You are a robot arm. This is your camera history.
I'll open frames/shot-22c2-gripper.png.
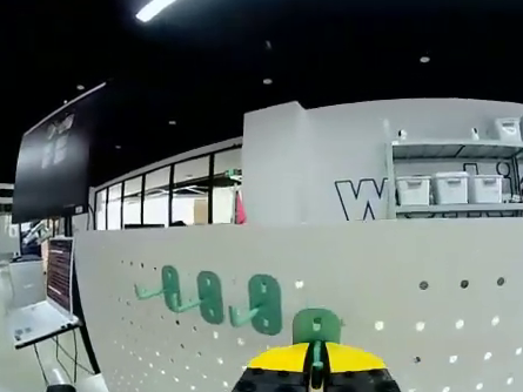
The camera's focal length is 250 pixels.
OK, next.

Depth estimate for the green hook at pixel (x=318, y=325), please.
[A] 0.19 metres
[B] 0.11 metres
B
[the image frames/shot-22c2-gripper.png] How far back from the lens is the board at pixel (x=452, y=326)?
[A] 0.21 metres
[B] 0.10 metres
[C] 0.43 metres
B
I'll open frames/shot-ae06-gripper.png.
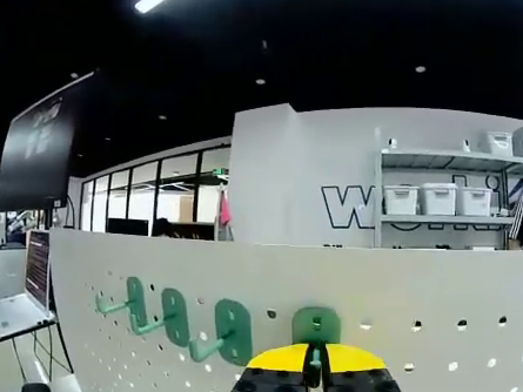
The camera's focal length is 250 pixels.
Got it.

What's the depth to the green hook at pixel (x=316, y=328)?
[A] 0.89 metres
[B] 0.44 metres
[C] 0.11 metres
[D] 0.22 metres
C
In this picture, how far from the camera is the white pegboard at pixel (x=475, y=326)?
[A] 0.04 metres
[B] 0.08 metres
B
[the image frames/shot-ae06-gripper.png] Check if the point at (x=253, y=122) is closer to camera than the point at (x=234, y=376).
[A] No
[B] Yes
A
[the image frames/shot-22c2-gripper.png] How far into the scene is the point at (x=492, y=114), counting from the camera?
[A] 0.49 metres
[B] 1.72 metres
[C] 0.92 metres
B
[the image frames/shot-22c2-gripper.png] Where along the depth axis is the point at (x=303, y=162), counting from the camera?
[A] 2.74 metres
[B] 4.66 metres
A
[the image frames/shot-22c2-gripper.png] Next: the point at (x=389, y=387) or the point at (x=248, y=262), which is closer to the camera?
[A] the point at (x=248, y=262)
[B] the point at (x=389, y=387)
B
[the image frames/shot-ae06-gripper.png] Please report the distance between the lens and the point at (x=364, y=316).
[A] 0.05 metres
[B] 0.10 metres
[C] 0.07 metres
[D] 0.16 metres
B
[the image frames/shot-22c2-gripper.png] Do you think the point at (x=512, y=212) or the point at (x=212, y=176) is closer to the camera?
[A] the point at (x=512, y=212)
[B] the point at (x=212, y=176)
A
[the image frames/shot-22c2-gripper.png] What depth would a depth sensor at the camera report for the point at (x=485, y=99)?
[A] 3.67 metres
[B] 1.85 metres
B
